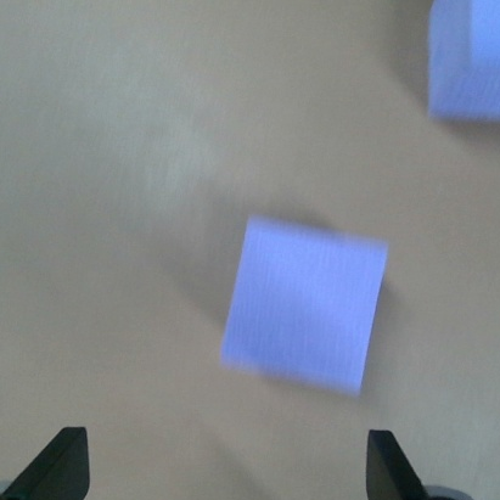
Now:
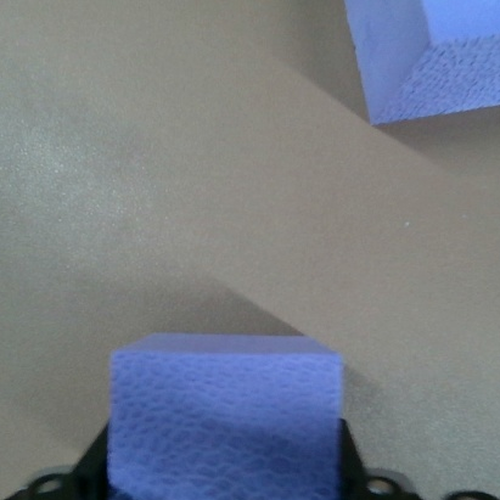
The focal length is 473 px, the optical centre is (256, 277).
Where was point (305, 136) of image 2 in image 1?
[379, 115]
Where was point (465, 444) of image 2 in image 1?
[449, 359]
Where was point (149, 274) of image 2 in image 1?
[248, 191]
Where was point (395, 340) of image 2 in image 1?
[414, 273]
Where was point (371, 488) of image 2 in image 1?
on the gripper
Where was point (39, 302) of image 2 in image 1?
[171, 195]
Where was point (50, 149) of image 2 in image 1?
[199, 93]
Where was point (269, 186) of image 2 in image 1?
[345, 146]
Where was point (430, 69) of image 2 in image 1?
[472, 78]
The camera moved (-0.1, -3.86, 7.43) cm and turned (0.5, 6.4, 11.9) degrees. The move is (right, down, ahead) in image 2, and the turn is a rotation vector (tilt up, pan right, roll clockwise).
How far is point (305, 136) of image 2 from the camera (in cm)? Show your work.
Same point in image 1: (379, 115)
Lens distortion: small
Without the rotation = (379, 115) rotated by (-0.5, -6.4, -11.9) degrees = (290, 106)
Parallax in y = 106 - 136 = -30 px
Pixels from centre = 106 - 277 = -171 px
Depth = (focal length * move down - pixels from centre * move ahead) / parallax = (473 * (-3.86) - (-171) * 7.43) / (-30) = (-1825.78 - (-1270.53)) / (-30) = -555.25 / (-30) = 18.5 cm
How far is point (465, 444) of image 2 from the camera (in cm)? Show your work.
Same point in image 1: (449, 359)
Lens distortion: small
Without the rotation = (449, 359) rotated by (-0.5, -6.4, -11.9) degrees = (403, 325)
Parallax in y = 325 - 444 = -119 px
Pixels from centre = 325 - 277 = 48 px
Depth = (focal length * move down - pixels from centre * move ahead) / parallax = (473 * (-3.86) - 48 * 7.43) / (-119) = (-1825.78 - 356.64) / (-119) = -2182.42 / (-119) = 18.3 cm
